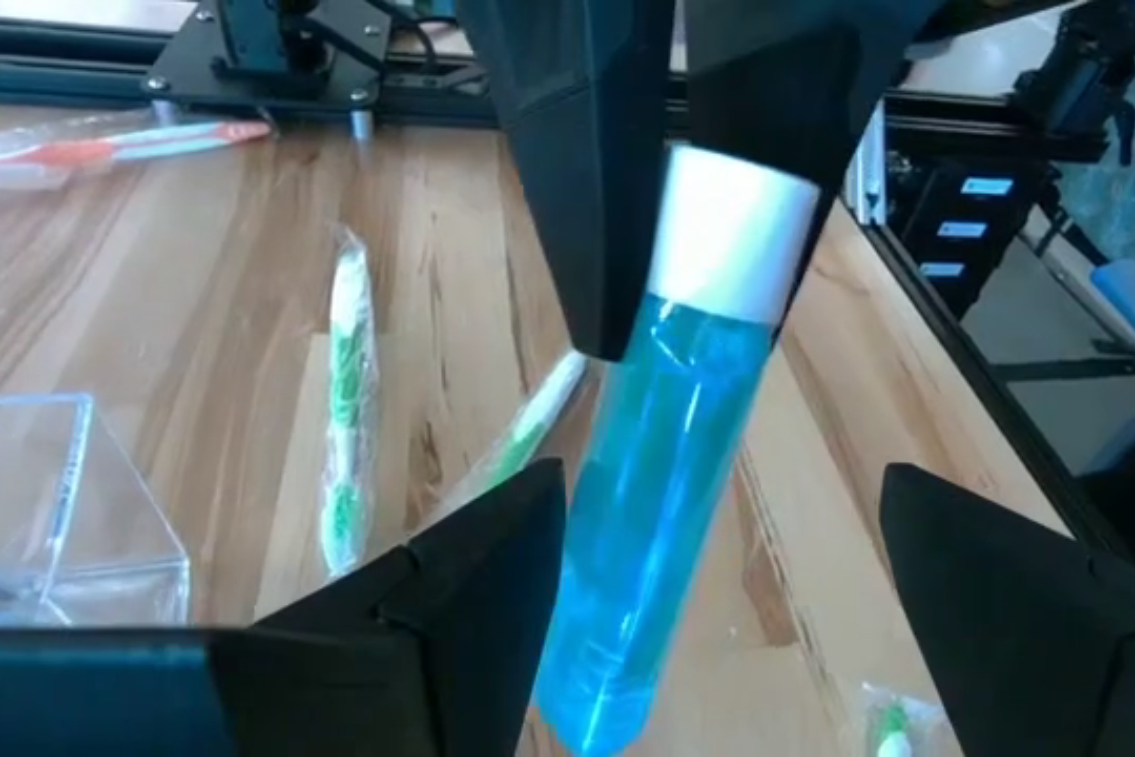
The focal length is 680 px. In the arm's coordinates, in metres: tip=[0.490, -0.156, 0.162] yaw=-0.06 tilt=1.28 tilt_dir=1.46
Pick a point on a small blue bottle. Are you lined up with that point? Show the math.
Small blue bottle: at (734, 219)
Going straight down, the gripper lands at: (725, 503)
Gap right in the image ≈ -0.008 m
Gap up in the image ≈ 0.007 m
Image right, in the arm's axes = (cos(yaw), sin(yaw)) = (cos(-0.06), sin(-0.06)) = (0.998, -0.060)
Image up, in the arm's axes = (-sin(yaw), cos(yaw)) = (0.060, 0.998)
Move = gap right × image right + gap up × image up = -0.008 × (0.998, -0.060) + 0.007 × (0.060, 0.998) = (-0.008, 0.007) m
New position = tip + move = (0.490, -0.156) + (-0.008, 0.007) = (0.482, -0.149) m
Distance to move = √((-0.008)² + 0.007²) = 0.011 m
Lined up (within 0.02 m)? 0.011 < 0.02, so yes
